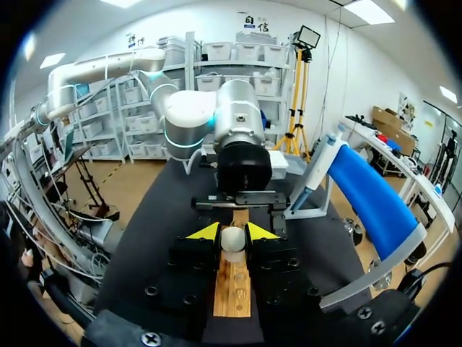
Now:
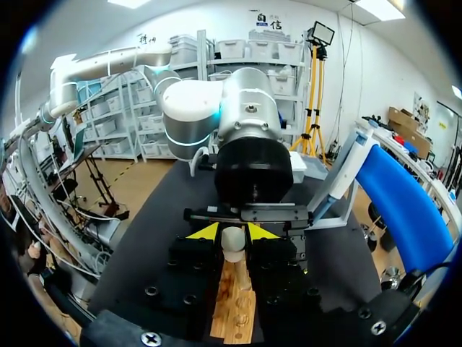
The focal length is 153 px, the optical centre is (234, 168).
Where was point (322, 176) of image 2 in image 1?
[301, 172]
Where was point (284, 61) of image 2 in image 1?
[269, 63]
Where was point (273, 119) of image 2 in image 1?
[257, 126]
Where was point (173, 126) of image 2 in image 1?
[174, 131]
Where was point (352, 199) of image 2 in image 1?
[329, 192]
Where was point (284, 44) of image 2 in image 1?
[270, 47]
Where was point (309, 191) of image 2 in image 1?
[290, 185]
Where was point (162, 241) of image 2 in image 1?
[161, 235]
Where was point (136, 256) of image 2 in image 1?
[139, 250]
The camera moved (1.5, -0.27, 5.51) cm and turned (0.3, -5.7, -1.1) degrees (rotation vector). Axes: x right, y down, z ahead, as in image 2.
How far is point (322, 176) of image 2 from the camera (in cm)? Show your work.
In image 1: (301, 172)
Lens distortion: too large to triangulate
Estimated depth ≈ 50.0 cm
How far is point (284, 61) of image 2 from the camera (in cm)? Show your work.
In image 1: (269, 63)
Lens distortion: too large to triangulate
Estimated depth ≈ 127.9 cm
